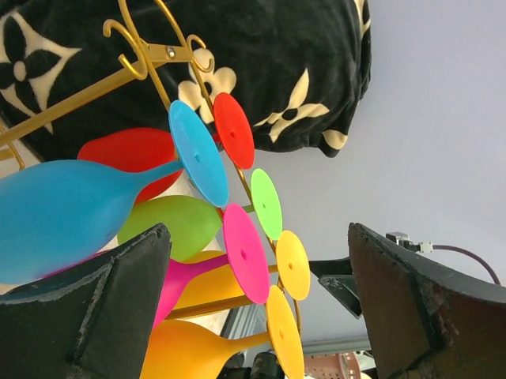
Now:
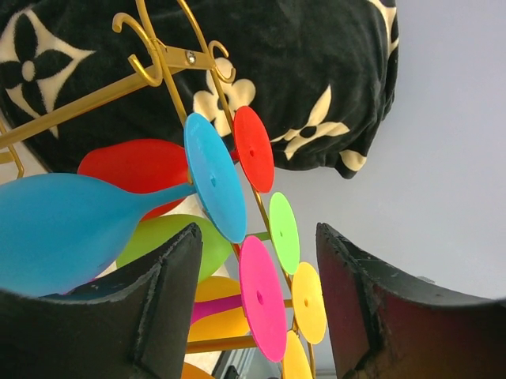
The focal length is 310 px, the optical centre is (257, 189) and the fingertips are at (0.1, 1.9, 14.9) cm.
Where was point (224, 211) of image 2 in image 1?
[208, 181]
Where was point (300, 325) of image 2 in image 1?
[284, 284]
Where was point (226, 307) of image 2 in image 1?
[214, 265]
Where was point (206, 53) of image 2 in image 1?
[185, 46]
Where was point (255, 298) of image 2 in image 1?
[239, 255]
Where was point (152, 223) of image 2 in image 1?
[149, 203]
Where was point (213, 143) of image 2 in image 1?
[195, 125]
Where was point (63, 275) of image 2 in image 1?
[72, 248]
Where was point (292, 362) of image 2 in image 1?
[276, 311]
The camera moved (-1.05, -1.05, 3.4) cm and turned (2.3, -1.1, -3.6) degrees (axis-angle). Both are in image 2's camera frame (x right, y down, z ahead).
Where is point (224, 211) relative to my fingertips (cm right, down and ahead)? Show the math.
Same point in image 1: (208, 181)
Lens distortion: small
Corrected for the turn = (208, 181) rotated by (-2.3, 1.1, 3.6) degrees = (214, 191)
Parallax in y = 191 - 211 = -20 px
Pixels from centre = 191 - 189 = 2 px
Depth = (focal length × move down - pixels from centre × move ahead) / parallax = (310 × (-1.05) - 2 × 3.4) / (-20) = (-325.5 - 6.8) / (-20) = -332.3 / (-20) = 16.6 cm
Right of the camera = (x - centre x) × depth / focal length = (224 - 257) × 16.6 / 310 = -1.8 cm
Down from the camera = (y - centre y) × depth / focal length = (211 - 189) × 16.6 / 310 = 1.2 cm
From the fingertips = (right, down, depth) - fingertips = (-1.8, 1.2, 16.6) - (0.1, 1.9, 14.9) = (-1.9, -0.7, 1.7) cm
Would the fingertips close on that exact spot? no
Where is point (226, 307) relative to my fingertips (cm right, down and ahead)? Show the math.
Same point in image 1: (214, 265)
Lens distortion: small
Corrected for the turn = (214, 265) rotated by (-2.3, 1.1, 3.6) degrees = (215, 275)
Parallax in y = 275 - 307 = -32 px
Pixels from centre = 275 - 189 = 86 px
Depth = (focal length × move down - pixels from centre × move ahead) / parallax = (310 × (-1.05) - 86 × 3.4) / (-32) = (-325.5 - 292.4) / (-32) = -617.9 / (-32) = 19.3 cm
Right of the camera = (x - centre x) × depth / focal length = (226 - 257) × 19.3 / 310 = -1.9 cm
Down from the camera = (y - centre y) × depth / focal length = (307 - 189) × 19.3 / 310 = 7.3 cm
From the fingertips = (right, down, depth) - fingertips = (-1.9, 7.3, 19.3) - (0.1, 1.9, 14.9) = (-2.0, 5.4, 4.4) cm
Would the fingertips close on that exact spot? no
